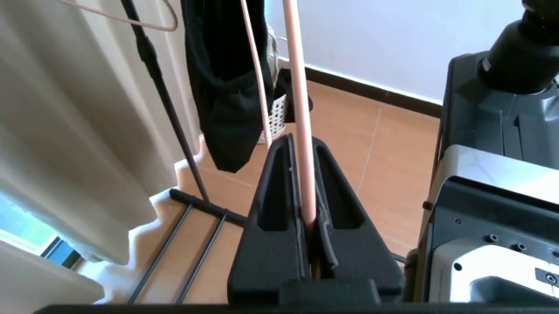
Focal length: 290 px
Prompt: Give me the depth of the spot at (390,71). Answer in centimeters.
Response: I'd estimate 154.3 centimeters.

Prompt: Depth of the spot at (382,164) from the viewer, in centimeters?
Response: It's about 143.5 centimeters away.

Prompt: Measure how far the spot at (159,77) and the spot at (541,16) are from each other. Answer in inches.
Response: Straight line: 26.0 inches.

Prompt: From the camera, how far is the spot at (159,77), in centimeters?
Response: It's 64.7 centimeters away.

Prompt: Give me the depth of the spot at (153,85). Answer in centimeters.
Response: Approximately 101.6 centimeters.

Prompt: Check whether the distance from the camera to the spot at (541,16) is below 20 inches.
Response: yes

